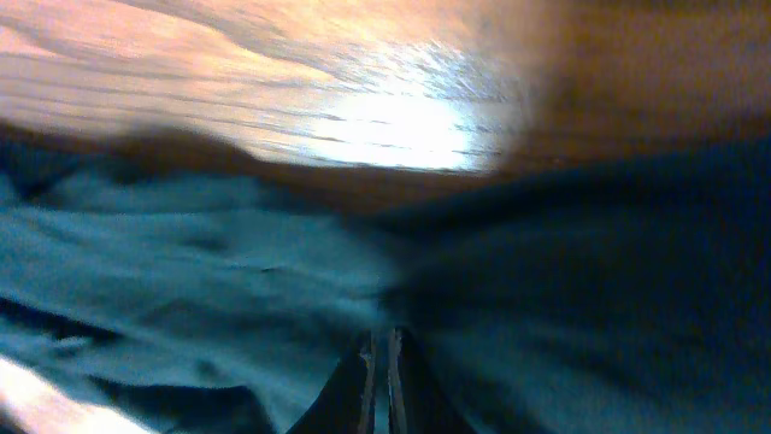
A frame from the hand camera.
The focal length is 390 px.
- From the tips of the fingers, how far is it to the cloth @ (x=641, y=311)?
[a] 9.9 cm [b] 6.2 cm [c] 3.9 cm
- b
